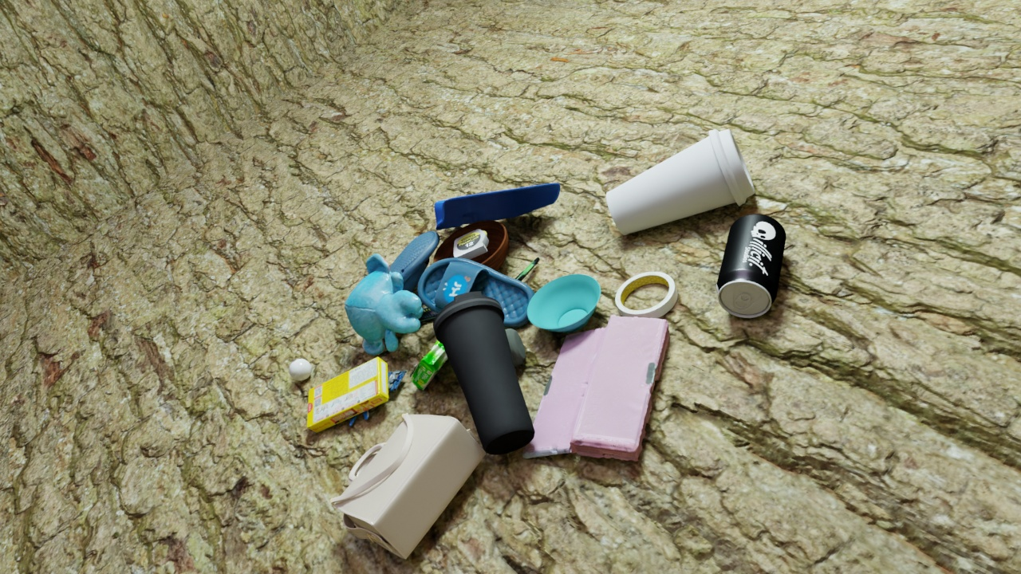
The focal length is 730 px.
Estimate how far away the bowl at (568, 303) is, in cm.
115.0
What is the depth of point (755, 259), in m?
0.996
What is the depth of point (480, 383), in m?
0.977
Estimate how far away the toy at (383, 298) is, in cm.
128.5
